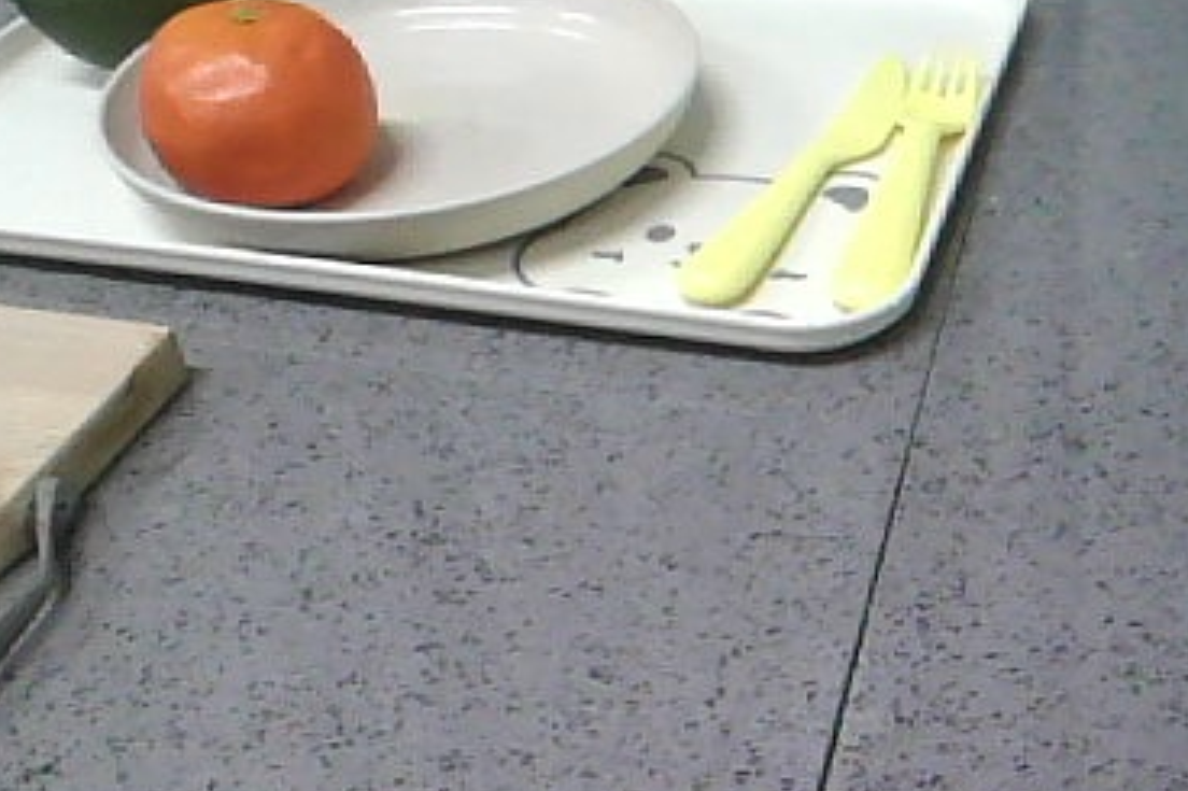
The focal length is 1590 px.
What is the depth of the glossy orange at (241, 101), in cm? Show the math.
True size ≈ 7.0 cm
Endpoints: (137, 101), (376, 101)
Apparent size = 376 - 137 = 239 px
Depth = focal length × true size / apparent size = 1590 × 7.0 / 239 = 46.6 cm
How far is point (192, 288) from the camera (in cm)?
49.2
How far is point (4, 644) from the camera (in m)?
0.366
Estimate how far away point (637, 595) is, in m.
0.378
